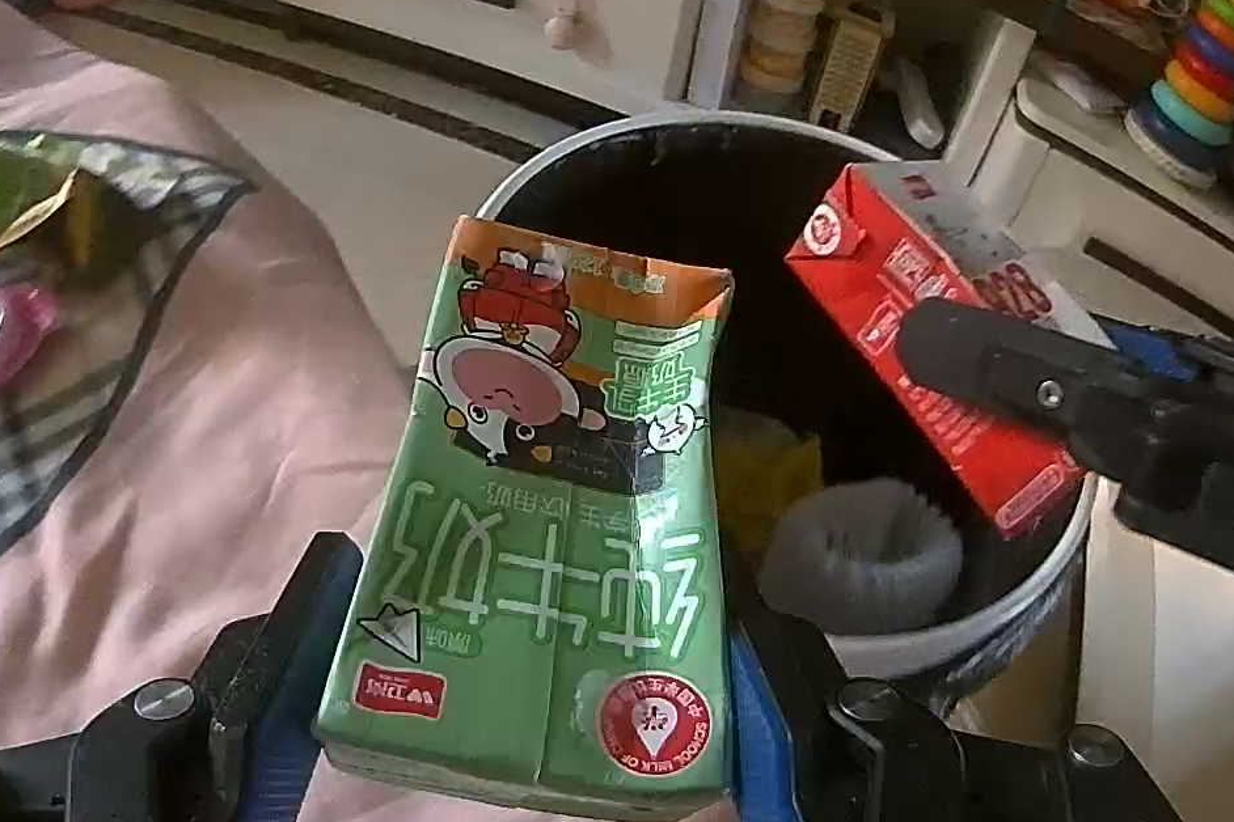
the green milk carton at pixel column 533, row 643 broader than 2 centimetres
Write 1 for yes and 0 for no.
1
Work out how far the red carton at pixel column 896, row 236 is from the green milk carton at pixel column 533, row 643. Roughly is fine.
12 centimetres
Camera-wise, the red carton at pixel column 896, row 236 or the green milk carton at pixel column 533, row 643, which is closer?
the green milk carton
